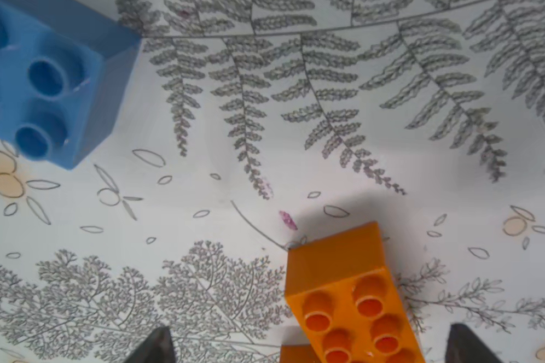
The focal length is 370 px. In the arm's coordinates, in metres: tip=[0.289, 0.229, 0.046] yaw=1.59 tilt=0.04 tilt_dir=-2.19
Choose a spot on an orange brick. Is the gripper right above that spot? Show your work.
Orange brick: pixel (342, 296)
Where the gripper would land: (309, 297)
Offset right in the picture: about 0.009 m
Offset up in the picture: about 0.001 m
Picture right, in the arm's axes = (cos(yaw), sin(yaw)) = (cos(1.59), sin(1.59)) = (-0.019, 1.000)
Picture up, in the arm's axes = (-sin(yaw), cos(yaw)) = (-1.000, -0.019)
Move = offset right * picture right + offset up * picture up = 0.009 * (-0.019, 1.000) + 0.001 * (-1.000, -0.019) = (-0.001, 0.009) m
Goal = tip + move = (0.289, 0.229) + (-0.001, 0.009) = (0.288, 0.238) m
Length of the move = sqrt((-0.001)^2 + 0.009^2) = 0.009 m
Lined up (within 0.02 m)? 0.009 < 0.02, so yes
